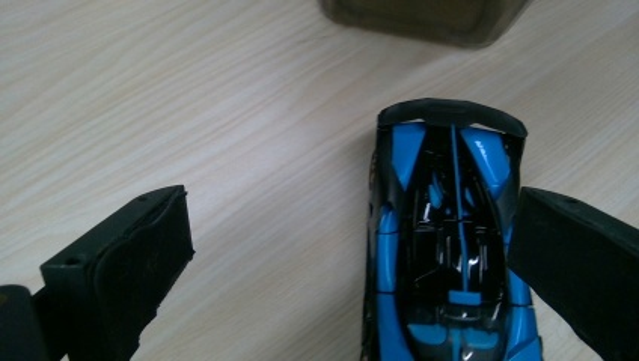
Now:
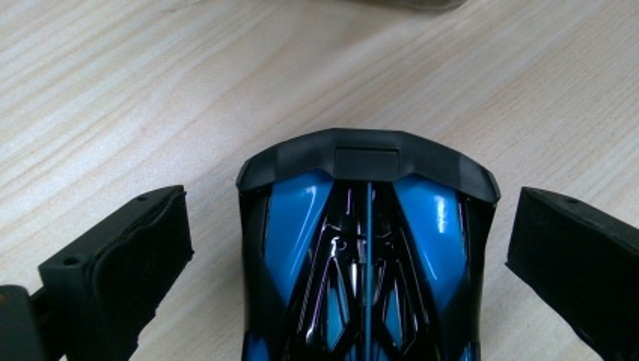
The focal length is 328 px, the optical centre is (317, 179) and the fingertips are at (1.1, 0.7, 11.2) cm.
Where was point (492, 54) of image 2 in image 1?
[513, 74]
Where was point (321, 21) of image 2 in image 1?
[401, 51]
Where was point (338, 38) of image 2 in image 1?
[411, 61]
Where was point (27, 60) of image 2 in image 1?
[204, 72]
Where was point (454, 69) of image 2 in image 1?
[489, 82]
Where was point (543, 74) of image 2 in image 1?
[548, 87]
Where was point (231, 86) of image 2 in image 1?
[344, 86]
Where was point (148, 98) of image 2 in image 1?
[292, 90]
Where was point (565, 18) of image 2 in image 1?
[560, 55]
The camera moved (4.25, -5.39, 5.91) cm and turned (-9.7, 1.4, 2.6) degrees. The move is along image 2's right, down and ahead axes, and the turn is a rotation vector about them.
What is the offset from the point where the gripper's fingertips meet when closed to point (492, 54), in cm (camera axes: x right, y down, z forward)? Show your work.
In image 1: (513, 74)
Lens distortion: small
With the camera's turn undone = (513, 74) rotated by (9.7, -1.4, -2.6) degrees = (510, 1)
Disparity in y = 1 - 54 = -53 px
Pixels from centre = 1 - 179 = -178 px
Depth = (focal length · move down - pixels from centre · move ahead) / disparity = (328 · (-5.39) - (-178) · 5.91) / (-53) = (-1767.92 - (-1051.98)) / (-53) = -715.94 / (-53) = 13.5 cm
Right of the camera = (x - centre x) · depth / focal length = (492 - 317) · 13.5 / 328 = 7.2 cm
Down from the camera = (y - centre y) · depth / focal length = (54 - 179) · 13.5 / 328 = -5.1 cm
Offset = (right, down, depth) - fingertips = (7.2, -5.1, 13.5) - (1.1, 0.7, 11.2) = (6.1, -5.8, 2.3) cm
Between the fingers? no
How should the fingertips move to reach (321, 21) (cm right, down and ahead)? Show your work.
In image 1: (401, 51)
Lens distortion: small
With the camera's turn undone = (401, 51) rotated by (9.7, -1.4, -2.6) degrees = (392, -21)
Disparity in x = 392 - 321 = 71 px
Pixels from centre = 392 - 317 = 75 px
Depth = (focal length · move right - pixels from centre · move ahead) / disparity = (328 · 4.25 - 75 · 5.91) / 71 = (1394 - 443.25) / 71 = 950.75 / 71 = 13.4 cm
Right of the camera = (x - centre x) · depth / focal length = (321 - 317) · 13.4 / 328 = 0.2 cm
Down from the camera = (y - centre y) · depth / focal length = (21 - 179) · 13.4 / 328 = -6.5 cm
Offset = (right, down, depth) - fingertips = (0.2, -6.5, 13.4) - (1.1, 0.7, 11.2) = (-0.9, -7.2, 2.2) cm
Between the fingers? no
